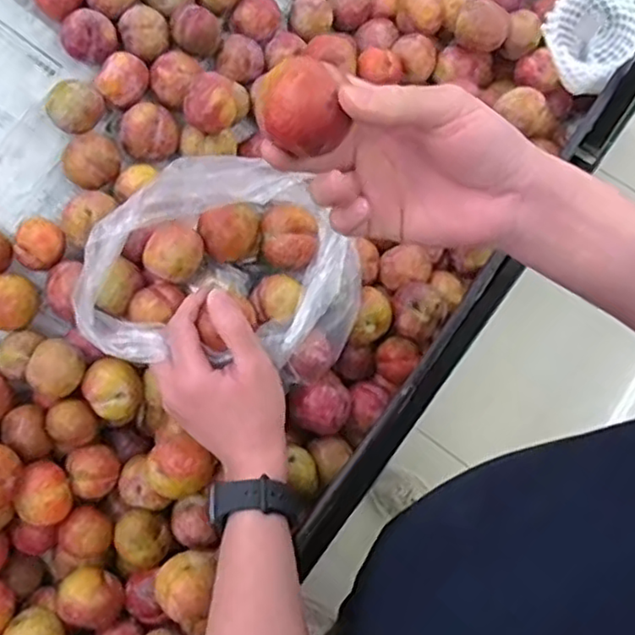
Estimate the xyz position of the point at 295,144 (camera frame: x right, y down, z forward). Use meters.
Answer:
(-0.011, -0.085, 0.333)

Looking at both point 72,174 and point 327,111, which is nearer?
point 327,111

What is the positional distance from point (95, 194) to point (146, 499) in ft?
0.813

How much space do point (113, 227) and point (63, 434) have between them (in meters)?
0.163

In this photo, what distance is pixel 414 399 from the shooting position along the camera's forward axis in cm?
53.0

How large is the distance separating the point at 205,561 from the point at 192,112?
353 millimetres

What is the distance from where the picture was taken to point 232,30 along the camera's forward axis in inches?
24.46

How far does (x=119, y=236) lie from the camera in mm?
458

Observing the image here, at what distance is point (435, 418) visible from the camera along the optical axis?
58.66 inches

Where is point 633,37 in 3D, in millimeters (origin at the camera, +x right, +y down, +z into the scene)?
(281, -249, 605)

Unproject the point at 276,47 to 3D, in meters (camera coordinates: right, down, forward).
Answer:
(-0.037, -0.244, 0.611)

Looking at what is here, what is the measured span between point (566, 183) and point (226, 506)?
28.7 cm

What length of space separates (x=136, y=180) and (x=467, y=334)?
30.1 centimetres

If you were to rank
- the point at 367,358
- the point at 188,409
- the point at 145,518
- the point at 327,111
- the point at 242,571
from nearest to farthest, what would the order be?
the point at 327,111 → the point at 242,571 → the point at 188,409 → the point at 145,518 → the point at 367,358

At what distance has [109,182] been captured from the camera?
564 mm

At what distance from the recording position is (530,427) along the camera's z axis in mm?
1496

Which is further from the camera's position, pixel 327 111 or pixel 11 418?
pixel 11 418

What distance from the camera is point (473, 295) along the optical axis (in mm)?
547

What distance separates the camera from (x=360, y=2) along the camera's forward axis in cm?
62.6

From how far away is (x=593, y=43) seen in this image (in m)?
0.642

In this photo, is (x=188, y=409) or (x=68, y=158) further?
(x=68, y=158)

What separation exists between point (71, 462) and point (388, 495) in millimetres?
960

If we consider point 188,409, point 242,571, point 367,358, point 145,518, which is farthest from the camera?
point 367,358
